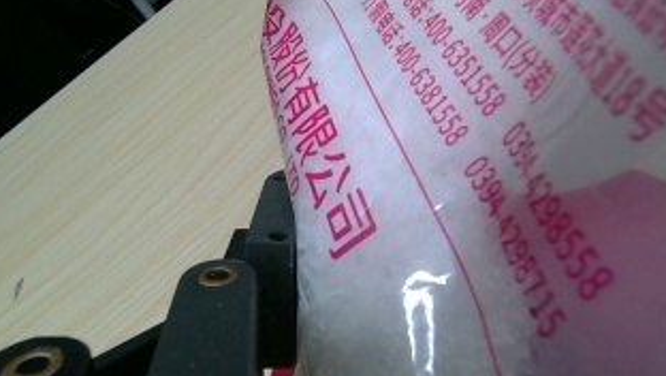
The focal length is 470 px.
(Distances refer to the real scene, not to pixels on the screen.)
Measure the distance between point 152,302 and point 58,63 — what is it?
143.5cm

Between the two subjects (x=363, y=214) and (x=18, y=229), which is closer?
(x=363, y=214)

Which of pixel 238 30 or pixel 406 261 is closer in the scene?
pixel 406 261

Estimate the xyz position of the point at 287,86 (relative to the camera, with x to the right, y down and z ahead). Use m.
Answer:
(-0.007, -0.016, 0.075)

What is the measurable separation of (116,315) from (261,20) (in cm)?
23.7

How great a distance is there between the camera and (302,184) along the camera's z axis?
2.56 inches

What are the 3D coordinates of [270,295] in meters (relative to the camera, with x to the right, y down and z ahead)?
(-0.009, 0.015, 0.064)

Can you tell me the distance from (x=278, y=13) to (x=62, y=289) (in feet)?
0.830

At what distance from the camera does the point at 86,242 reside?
28.5cm

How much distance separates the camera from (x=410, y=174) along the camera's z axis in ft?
0.185

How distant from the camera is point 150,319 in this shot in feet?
0.743

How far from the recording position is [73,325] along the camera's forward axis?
24.6cm

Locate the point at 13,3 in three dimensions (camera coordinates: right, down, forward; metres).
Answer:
(-0.871, -0.504, 1.291)

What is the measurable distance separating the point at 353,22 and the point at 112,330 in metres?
0.222

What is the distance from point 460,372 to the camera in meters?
0.047

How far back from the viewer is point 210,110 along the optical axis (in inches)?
12.42

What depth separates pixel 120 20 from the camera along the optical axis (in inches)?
58.12

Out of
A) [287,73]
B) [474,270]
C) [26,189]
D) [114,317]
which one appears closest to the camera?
[474,270]

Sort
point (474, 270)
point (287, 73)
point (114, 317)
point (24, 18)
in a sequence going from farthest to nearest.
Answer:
point (24, 18)
point (114, 317)
point (287, 73)
point (474, 270)

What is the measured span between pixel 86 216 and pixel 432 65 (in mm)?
298

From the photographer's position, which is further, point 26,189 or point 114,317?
point 26,189

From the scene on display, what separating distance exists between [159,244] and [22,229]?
0.456 ft

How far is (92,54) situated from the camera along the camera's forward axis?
1.470 m
